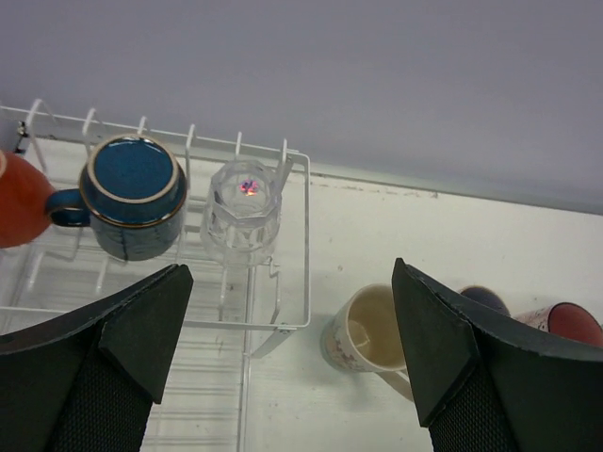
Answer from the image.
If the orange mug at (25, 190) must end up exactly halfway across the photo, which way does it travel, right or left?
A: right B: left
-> A
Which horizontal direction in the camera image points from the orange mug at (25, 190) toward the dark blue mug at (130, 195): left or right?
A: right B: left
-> A
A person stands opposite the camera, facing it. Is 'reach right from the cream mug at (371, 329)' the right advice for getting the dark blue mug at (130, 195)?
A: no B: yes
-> B
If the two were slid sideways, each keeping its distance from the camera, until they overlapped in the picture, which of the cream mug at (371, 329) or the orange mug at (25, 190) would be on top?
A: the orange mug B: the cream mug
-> A
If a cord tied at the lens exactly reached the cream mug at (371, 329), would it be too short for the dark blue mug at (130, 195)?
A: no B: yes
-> A
